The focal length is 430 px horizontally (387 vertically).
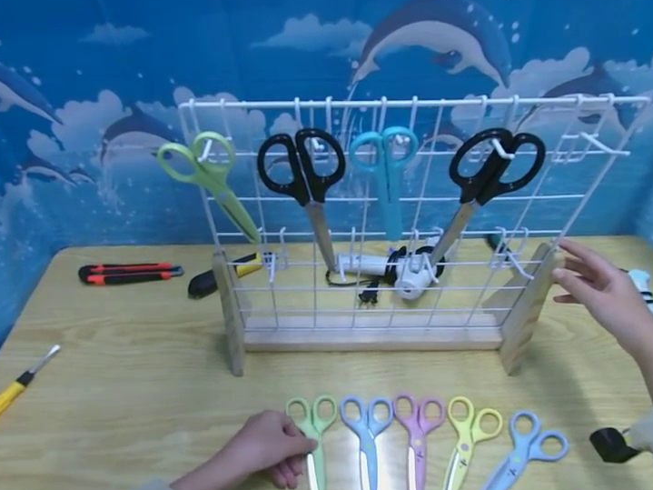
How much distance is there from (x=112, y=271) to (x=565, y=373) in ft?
2.19

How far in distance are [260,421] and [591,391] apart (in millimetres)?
408

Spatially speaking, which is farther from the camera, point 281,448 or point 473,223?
point 473,223

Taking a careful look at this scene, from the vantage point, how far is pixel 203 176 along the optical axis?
35.8cm

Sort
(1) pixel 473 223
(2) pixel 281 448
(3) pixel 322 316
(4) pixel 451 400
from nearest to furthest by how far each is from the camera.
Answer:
(2) pixel 281 448, (4) pixel 451 400, (3) pixel 322 316, (1) pixel 473 223

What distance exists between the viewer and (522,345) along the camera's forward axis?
527 millimetres

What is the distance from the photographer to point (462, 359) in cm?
57.4

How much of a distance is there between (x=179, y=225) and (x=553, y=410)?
1.985 ft

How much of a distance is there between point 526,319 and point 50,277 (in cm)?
69.8

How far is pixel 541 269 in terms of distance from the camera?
473 mm

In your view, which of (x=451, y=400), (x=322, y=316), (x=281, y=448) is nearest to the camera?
(x=281, y=448)

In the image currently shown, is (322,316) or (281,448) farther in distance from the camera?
(322,316)

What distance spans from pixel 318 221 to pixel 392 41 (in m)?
0.28

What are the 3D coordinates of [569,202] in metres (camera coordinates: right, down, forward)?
(0.396, -0.076, 0.725)

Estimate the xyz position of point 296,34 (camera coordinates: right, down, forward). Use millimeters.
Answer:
(-35, -270, 513)

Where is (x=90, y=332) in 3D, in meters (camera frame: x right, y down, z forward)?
(-0.337, 0.138, 0.594)

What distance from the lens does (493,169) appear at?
360mm

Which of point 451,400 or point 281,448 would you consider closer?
point 281,448

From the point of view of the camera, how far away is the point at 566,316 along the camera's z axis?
0.63 meters

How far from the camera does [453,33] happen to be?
523mm

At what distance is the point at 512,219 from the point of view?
2.400 feet

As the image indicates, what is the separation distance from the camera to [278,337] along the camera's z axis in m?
0.57

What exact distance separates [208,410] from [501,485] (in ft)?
1.11
